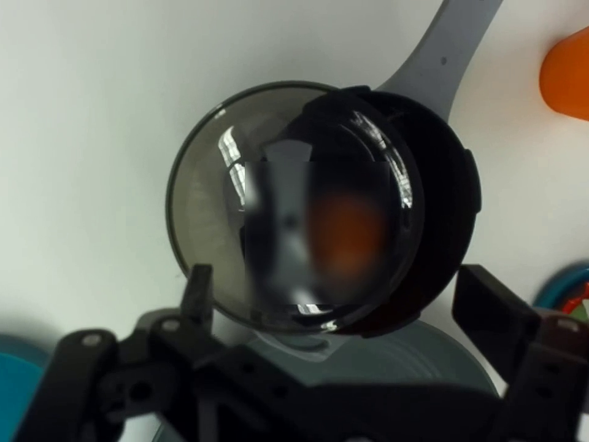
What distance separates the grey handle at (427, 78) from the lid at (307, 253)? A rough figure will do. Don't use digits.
Four inches
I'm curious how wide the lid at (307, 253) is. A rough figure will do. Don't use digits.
Four inches
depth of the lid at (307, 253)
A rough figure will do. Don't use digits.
Seven inches
